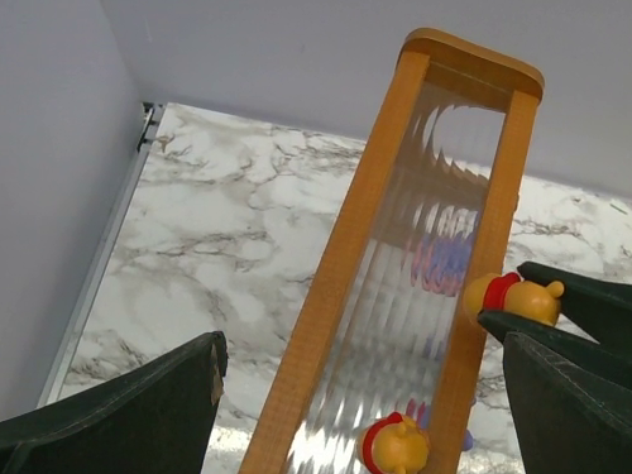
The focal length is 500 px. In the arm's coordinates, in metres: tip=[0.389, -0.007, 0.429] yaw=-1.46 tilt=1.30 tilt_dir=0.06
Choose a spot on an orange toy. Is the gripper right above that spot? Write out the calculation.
Orange toy: at (393, 448)
Where the gripper would land: (325, 413)
Error right in the image ≈ 0.026 m
Error up in the image ≈ -0.021 m
Image right, in the arm's axes = (cos(yaw), sin(yaw)) = (cos(-1.46), sin(-1.46)) = (0.111, -0.994)
Image up, in the arm's axes = (-sin(yaw), cos(yaw)) = (0.994, 0.111)
Move = error right × image right + error up × image up = 0.026 × (0.111, -0.994) + (-0.021) × (0.994, 0.111) = (-0.018, -0.028) m
Target = tip + move = (0.389, -0.007) + (-0.018, -0.028) = (0.371, -0.035) m
Length of the move = √((-0.018)² + (-0.028)²) = 0.033 m
Lined up (within 0.02 m)? 0.033 ≥ 0.02, so no
